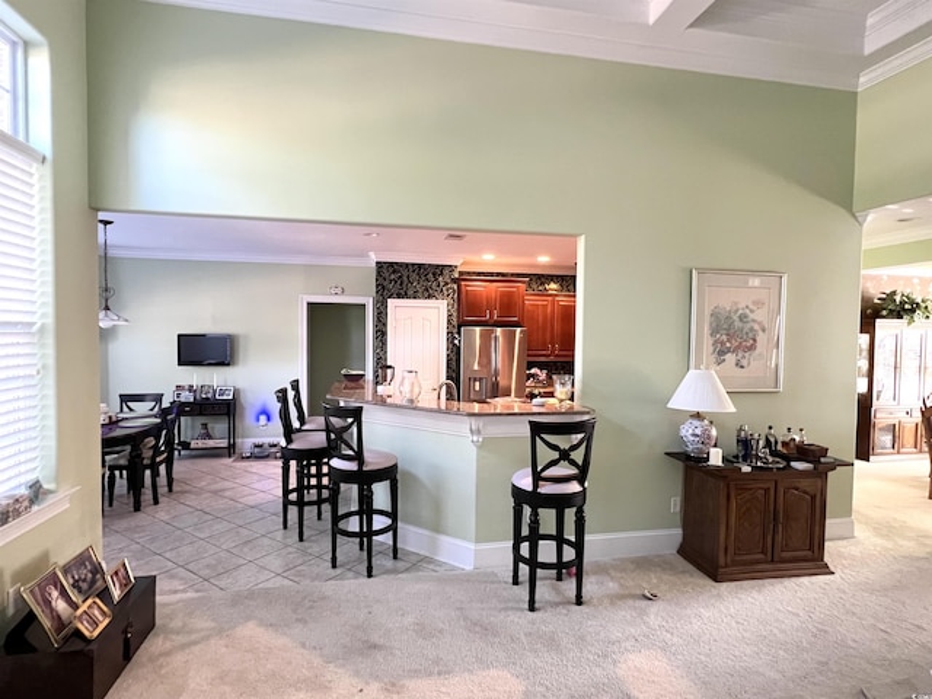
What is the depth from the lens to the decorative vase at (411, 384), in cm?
381.6
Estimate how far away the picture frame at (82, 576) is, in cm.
238.5
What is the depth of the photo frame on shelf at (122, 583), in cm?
244.7
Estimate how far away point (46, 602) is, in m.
2.082
